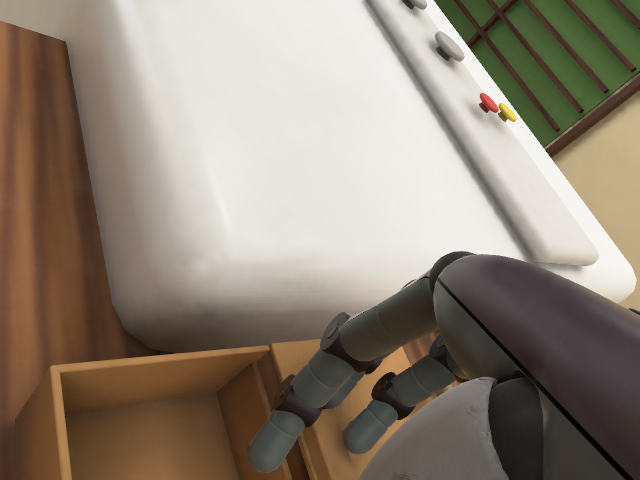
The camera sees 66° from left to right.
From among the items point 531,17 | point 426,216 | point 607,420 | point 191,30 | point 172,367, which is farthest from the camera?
point 531,17

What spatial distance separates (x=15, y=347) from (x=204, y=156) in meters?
0.12

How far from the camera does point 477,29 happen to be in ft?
8.92

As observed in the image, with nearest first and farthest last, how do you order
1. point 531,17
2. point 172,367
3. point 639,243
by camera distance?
point 172,367 < point 639,243 < point 531,17

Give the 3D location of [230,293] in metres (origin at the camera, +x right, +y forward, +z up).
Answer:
(-0.040, 0.222, -0.024)

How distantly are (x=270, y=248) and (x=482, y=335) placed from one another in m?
0.15

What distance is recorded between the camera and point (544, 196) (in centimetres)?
49.1

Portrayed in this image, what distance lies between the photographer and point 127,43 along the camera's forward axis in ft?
0.90

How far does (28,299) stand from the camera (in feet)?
0.73

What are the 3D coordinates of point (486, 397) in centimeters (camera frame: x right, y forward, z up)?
(2.7, 8.0, -2.6)

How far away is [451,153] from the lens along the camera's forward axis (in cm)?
46.5

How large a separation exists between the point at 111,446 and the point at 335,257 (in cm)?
13.5

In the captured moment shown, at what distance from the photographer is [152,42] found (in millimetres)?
277

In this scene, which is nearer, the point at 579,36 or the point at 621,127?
the point at 621,127

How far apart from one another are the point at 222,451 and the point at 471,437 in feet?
0.60

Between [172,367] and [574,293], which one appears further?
[172,367]

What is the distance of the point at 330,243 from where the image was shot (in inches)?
10.43

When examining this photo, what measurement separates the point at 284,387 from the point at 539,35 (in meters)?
2.83

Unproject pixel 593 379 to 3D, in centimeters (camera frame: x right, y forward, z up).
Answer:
(3.8, 6.9, -1.9)

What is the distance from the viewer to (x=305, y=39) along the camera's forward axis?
40.9 centimetres

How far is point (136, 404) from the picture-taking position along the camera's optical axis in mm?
220

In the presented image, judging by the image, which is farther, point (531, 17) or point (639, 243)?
point (531, 17)

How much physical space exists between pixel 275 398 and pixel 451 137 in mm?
377
